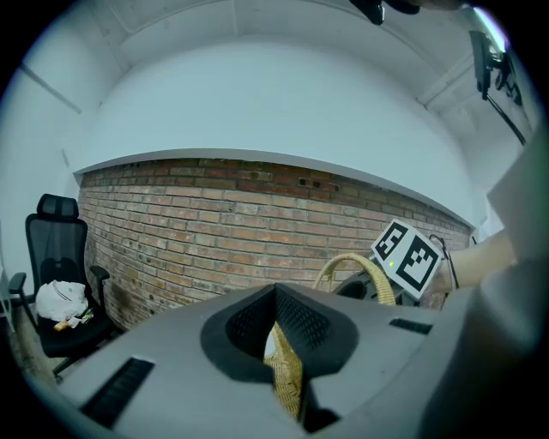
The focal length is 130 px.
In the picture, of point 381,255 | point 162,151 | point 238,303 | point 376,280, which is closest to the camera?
point 238,303

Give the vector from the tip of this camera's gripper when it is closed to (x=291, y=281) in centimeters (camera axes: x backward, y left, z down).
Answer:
(-49.4, -7.9, 25.0)

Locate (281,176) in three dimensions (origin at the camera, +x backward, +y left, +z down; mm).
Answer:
(-643, -41, -227)

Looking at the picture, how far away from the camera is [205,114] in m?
0.496

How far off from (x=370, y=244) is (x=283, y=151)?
691 millimetres

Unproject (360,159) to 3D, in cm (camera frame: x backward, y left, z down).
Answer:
(-52.9, -42.3, -30.0)

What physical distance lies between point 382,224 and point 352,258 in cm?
75.1

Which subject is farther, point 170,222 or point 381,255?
point 170,222

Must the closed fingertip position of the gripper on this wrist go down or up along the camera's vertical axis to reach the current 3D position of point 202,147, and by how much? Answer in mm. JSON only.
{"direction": "up", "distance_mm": 372}

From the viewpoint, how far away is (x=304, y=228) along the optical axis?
2.068 feet

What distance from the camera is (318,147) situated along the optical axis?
0.516 metres

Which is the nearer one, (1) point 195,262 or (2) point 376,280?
(2) point 376,280

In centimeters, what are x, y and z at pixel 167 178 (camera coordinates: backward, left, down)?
(-60.3, 60.6, -23.9)

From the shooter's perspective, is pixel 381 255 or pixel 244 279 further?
pixel 244 279

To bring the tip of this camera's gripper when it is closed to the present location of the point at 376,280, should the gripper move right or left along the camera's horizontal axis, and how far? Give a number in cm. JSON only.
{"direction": "right", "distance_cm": 10.3}

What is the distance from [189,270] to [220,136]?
66.6 centimetres

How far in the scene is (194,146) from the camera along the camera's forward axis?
0.481 metres

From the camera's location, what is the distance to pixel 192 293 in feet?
1.859

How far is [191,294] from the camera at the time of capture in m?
0.566

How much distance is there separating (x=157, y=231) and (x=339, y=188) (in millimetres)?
1037

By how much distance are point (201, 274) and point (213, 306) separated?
652 mm

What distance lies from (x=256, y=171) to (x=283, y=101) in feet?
1.321

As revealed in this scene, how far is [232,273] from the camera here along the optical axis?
0.591 meters

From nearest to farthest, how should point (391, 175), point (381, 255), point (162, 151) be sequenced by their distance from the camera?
point (381, 255) < point (162, 151) < point (391, 175)

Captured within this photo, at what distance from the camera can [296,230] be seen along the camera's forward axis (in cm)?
62.7

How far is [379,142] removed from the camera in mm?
550

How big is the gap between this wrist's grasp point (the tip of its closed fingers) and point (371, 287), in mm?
147
